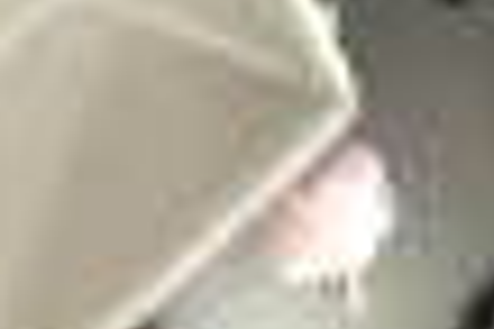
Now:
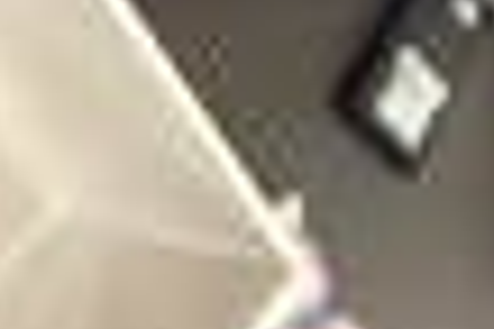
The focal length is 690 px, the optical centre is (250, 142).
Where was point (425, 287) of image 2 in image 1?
[449, 125]
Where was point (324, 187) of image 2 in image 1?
[366, 2]
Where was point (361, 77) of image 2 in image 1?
out of view
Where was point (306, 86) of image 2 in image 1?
out of view
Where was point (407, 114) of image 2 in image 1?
out of view
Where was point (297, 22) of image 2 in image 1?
out of view
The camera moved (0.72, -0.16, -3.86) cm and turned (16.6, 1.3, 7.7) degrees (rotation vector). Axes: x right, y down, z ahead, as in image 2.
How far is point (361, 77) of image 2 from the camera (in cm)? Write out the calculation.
Match in image 1: out of view, so can't triangulate
Estimated depth ≈ 44.7 cm
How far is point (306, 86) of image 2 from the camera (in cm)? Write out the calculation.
Match in image 1: out of view, so can't triangulate
Estimated depth ≈ 44.8 cm
